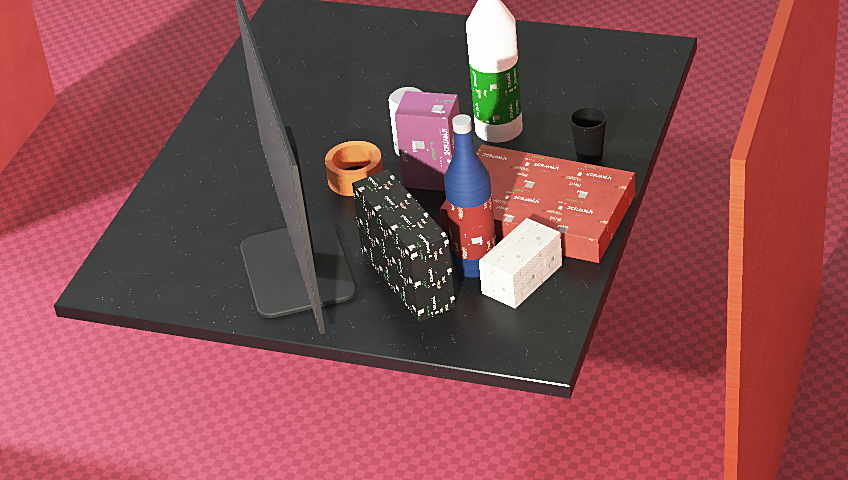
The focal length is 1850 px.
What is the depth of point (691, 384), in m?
3.742
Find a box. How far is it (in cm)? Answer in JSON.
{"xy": [404, 245], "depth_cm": 296.3}
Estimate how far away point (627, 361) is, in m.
3.810
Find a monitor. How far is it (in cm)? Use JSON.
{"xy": [276, 246], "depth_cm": 321.4}
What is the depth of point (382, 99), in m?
3.546
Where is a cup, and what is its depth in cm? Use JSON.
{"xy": [588, 133], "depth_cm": 327.6}
